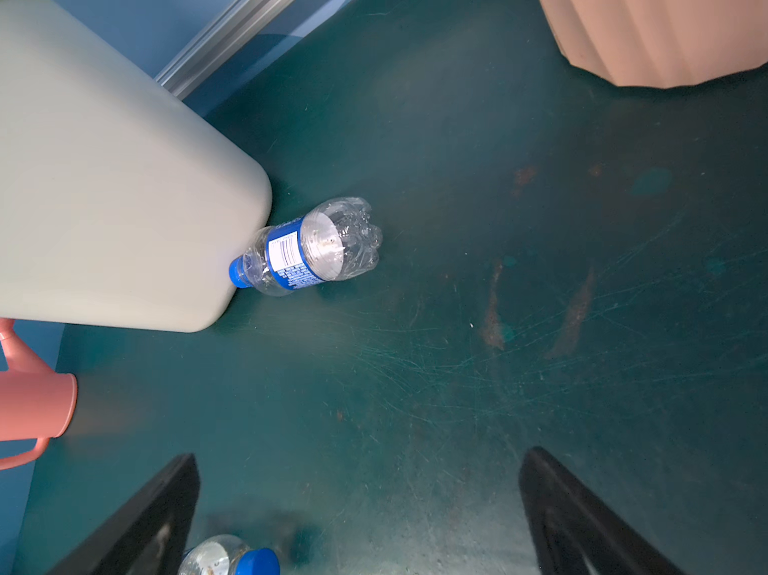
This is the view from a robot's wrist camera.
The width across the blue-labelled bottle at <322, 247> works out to 52 mm.
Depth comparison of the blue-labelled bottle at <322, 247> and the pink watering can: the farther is the pink watering can.
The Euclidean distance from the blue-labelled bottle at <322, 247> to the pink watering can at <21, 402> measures 552 mm.
